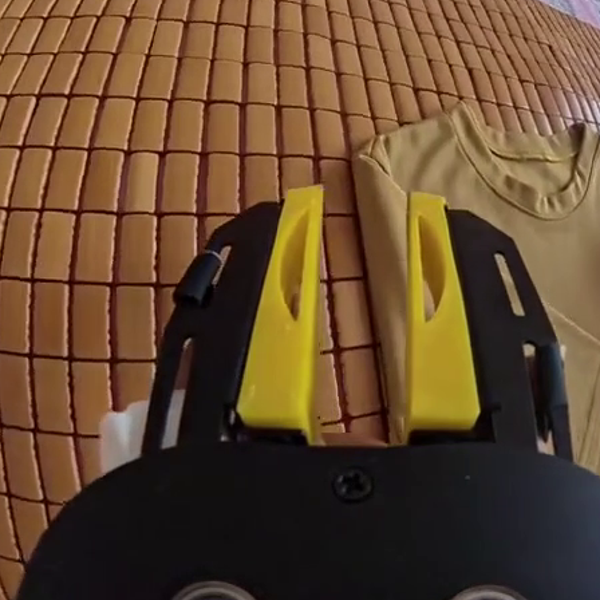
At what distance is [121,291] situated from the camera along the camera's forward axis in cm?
20.0

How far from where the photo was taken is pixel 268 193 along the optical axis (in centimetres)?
22.4

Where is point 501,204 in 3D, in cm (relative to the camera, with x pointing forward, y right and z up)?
(26.5, 16.0, 7.0)

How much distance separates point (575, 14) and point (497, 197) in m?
0.50

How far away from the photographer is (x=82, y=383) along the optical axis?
0.619 ft

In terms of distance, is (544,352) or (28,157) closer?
(544,352)

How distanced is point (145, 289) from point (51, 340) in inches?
2.40

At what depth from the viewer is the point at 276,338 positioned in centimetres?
8.0

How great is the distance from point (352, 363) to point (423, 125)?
18.2 cm

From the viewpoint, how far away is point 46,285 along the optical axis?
19.0 cm

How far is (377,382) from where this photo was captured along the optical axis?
222mm

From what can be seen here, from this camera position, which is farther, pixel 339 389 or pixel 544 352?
pixel 339 389

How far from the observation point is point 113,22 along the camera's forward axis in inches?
8.60

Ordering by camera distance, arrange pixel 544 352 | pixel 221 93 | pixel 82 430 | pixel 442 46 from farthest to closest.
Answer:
pixel 442 46 → pixel 221 93 → pixel 82 430 → pixel 544 352

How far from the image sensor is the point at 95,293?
19.6 cm

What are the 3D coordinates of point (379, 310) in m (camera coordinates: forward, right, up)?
(0.223, 0.047, -0.007)

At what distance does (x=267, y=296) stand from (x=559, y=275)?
28.8 centimetres

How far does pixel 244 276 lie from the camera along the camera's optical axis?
0.300ft

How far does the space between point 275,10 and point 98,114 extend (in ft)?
0.56

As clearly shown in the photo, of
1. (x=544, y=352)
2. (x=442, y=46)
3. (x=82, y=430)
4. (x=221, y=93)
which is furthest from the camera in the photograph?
(x=442, y=46)

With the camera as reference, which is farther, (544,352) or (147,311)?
(147,311)

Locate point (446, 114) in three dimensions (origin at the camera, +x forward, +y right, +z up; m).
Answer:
(0.260, 0.117, 0.145)

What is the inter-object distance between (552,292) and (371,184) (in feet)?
0.59
